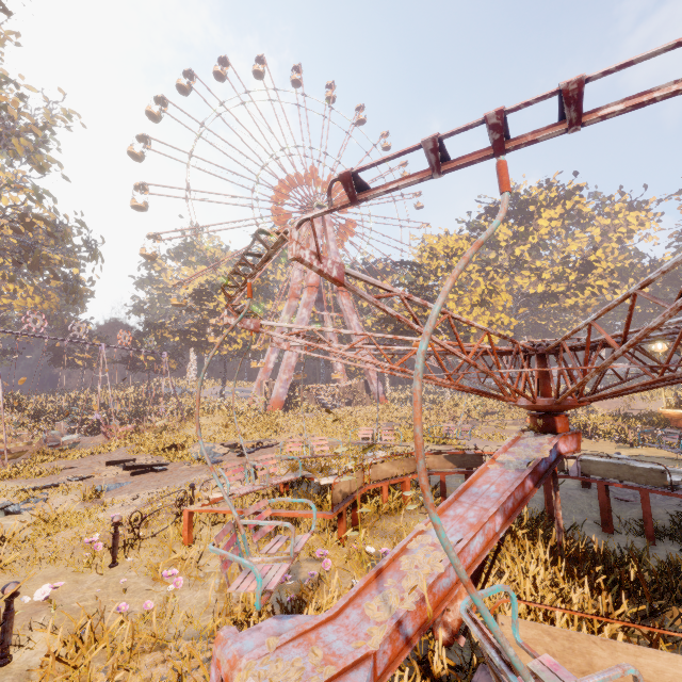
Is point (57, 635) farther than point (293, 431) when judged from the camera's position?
No

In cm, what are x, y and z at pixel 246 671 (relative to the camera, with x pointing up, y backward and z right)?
(-246, -254, -70)

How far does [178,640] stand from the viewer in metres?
3.79

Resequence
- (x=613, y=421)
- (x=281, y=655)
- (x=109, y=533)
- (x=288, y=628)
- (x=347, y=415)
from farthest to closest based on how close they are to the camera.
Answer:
(x=347, y=415)
(x=613, y=421)
(x=109, y=533)
(x=288, y=628)
(x=281, y=655)

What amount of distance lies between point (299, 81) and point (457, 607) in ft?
198

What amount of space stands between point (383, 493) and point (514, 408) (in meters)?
34.9

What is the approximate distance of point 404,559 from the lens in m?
3.54

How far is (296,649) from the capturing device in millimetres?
2736

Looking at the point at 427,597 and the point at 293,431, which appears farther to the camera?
the point at 293,431

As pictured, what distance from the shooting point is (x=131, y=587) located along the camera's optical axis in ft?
16.2

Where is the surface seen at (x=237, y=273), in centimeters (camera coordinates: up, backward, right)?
(73, -370, -113)

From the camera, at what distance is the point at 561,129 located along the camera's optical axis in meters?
1.51

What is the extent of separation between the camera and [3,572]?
17.4 ft

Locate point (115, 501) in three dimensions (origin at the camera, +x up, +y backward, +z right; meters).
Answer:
(-4.40, -9.35, -6.18)

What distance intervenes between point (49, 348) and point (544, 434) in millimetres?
65892

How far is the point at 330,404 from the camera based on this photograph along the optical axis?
134 ft

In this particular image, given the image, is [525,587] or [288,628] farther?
[525,587]

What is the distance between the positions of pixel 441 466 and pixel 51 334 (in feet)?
228

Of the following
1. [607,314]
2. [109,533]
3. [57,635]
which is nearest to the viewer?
[57,635]

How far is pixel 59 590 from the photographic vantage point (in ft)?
15.9

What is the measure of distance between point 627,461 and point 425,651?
7895mm

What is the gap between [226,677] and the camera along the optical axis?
8.64ft

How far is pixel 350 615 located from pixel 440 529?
2.56 metres
